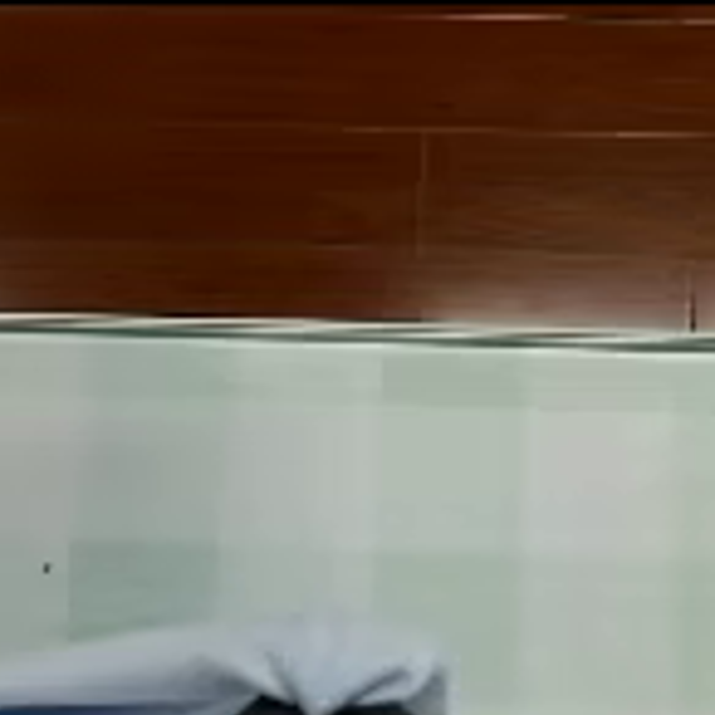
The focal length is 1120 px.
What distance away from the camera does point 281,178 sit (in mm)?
351

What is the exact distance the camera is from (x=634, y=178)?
356 millimetres

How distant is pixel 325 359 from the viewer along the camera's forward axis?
1.084 ft

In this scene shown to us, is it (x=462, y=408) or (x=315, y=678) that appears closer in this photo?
(x=315, y=678)

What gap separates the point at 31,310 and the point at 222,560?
0.095 metres

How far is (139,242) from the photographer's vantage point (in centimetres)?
34.2

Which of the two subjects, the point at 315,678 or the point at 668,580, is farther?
the point at 668,580

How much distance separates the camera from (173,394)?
32.4 centimetres

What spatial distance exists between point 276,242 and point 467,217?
0.059 metres

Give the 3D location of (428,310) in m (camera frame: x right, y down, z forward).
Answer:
(0.021, -0.014, 0.338)

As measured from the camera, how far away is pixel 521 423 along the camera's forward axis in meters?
0.320

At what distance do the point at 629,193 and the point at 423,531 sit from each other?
124 millimetres

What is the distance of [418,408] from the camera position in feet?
1.070

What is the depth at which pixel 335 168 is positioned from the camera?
35.3 cm

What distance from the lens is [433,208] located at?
0.350 metres

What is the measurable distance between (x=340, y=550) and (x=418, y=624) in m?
0.030

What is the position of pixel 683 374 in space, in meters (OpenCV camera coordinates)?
(0.095, 0.005, 0.332)

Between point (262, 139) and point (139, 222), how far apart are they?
0.152 feet

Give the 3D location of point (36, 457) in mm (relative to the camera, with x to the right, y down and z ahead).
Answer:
(-91, 28, 313)
